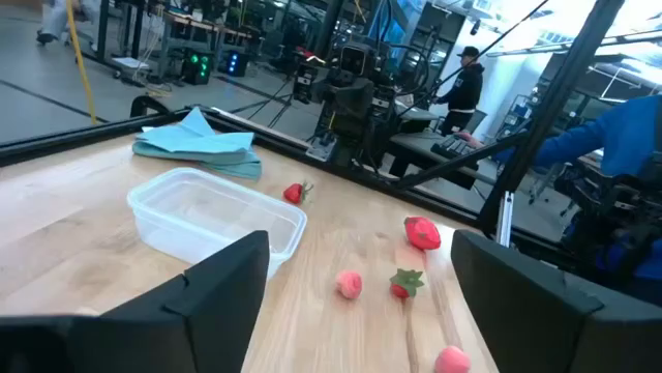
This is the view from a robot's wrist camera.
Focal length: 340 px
How far into the scene is point (x=469, y=318), counting from the camera?
[A] 1.9 m
[B] 0.4 m
[C] 0.7 m
[D] 1.2 m
Answer: B
closest to cam between point (x=523, y=48) and point (x=249, y=55)?
[A] point (x=523, y=48)
[B] point (x=249, y=55)
Answer: A
Need the closer of point (x=226, y=67) and point (x=597, y=76) to the camera.
[A] point (x=597, y=76)
[B] point (x=226, y=67)
Answer: A
Straight-line distance, point (x=597, y=76) to point (x=202, y=318)?
[A] 16.7 m
[B] 4.0 m
[C] 8.2 m
[D] 2.0 m
Answer: B
